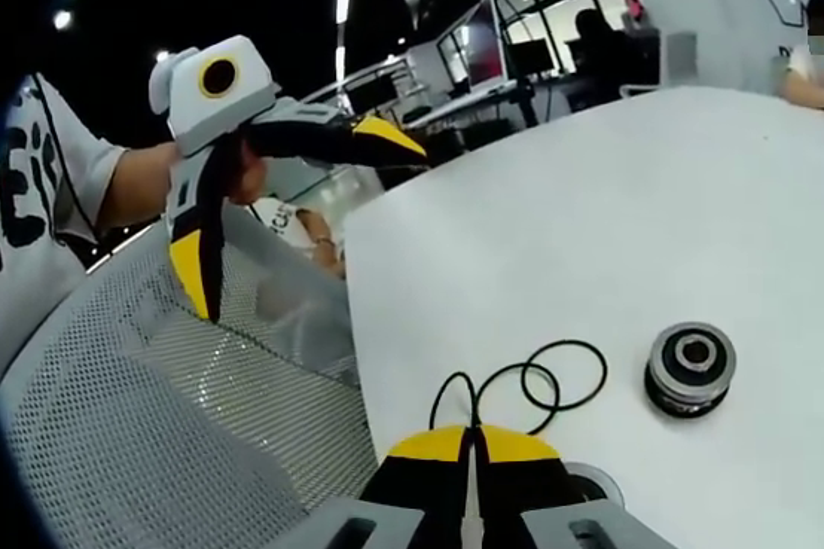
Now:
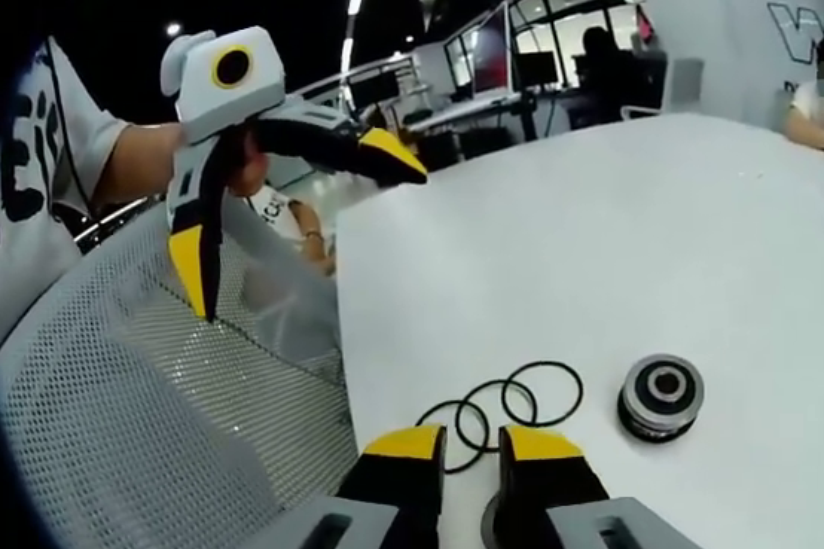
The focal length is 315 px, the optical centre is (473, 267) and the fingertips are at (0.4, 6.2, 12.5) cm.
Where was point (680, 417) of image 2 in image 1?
[712, 388]
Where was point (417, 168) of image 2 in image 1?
[416, 150]
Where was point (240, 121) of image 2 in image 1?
[232, 128]
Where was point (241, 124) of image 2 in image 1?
[234, 131]
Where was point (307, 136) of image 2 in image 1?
[301, 134]
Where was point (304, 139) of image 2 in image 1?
[299, 138]
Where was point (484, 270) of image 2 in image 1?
[494, 254]
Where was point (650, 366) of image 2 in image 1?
[676, 335]
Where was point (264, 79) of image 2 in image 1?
[251, 85]
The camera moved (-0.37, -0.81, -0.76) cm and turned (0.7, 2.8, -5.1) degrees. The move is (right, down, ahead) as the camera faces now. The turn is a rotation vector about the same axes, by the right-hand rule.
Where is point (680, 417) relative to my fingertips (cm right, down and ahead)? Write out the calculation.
Same point in image 1: (712, 388)
Lens distortion: too large to triangulate
Depth ~ 10.5 cm
Right of the camera ~ 9.1 cm
Down from the camera ~ 6.6 cm
Offset = (right, down, depth) - fingertips = (9.1, 6.6, 10.5) - (0.4, 6.2, 12.5) = (8.7, 0.4, -2.0) cm
Would the fingertips close on that exact spot? no
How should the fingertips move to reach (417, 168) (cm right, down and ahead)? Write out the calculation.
Same point in image 1: (416, 150)
Lens distortion: too large to triangulate
Depth ~ 17.2 cm
Right of the camera ~ -3.2 cm
Down from the camera ~ -5.7 cm
Offset = (right, down, depth) - fingertips = (-3.2, -5.7, 17.2) - (0.4, 6.2, 12.5) = (-3.6, -11.9, 4.7) cm
Would the fingertips close on that exact spot? no
